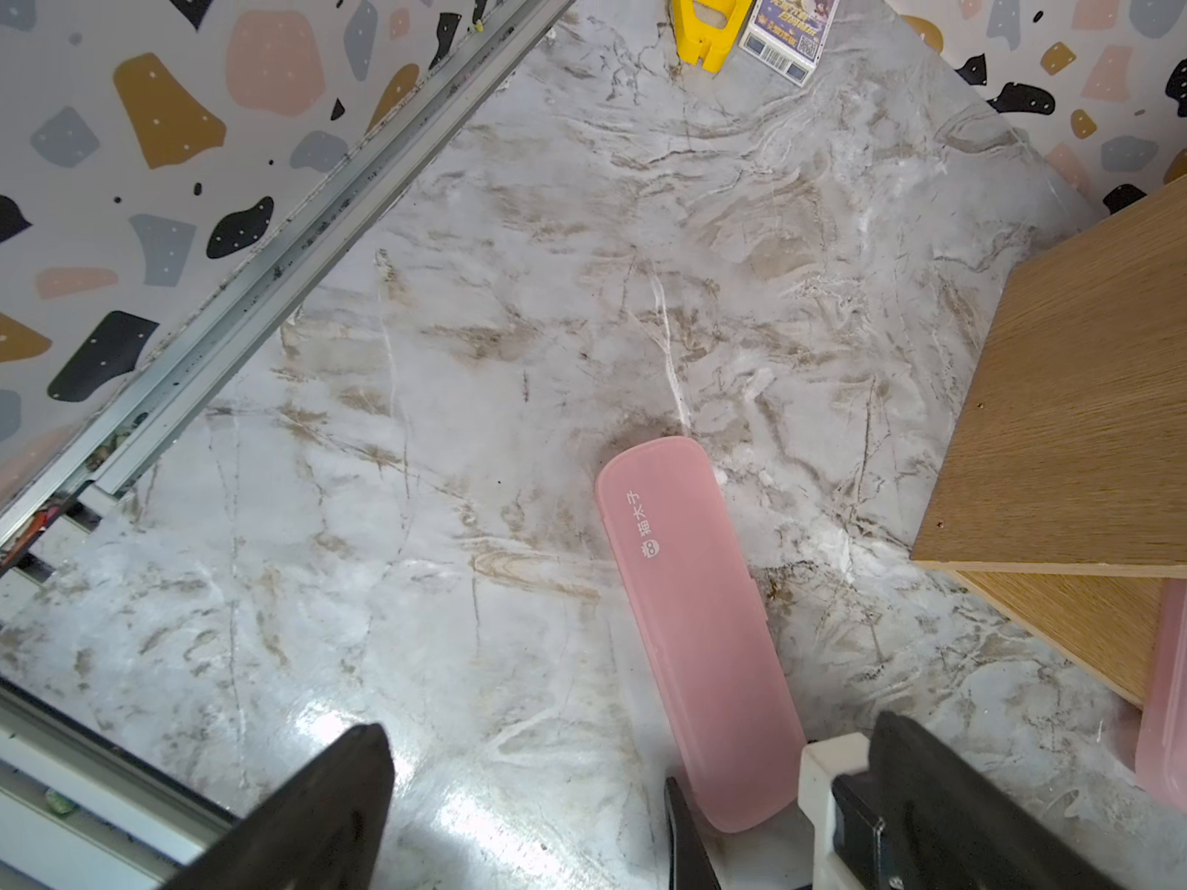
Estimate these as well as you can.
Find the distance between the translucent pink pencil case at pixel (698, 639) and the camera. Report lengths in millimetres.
about 291 millimetres
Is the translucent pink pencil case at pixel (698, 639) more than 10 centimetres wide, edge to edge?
no
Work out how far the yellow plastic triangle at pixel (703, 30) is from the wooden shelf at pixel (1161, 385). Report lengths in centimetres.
about 35.5 centimetres
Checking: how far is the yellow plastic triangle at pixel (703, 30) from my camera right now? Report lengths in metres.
about 0.362 metres
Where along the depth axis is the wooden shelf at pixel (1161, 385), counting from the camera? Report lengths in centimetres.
about 26.1 centimetres
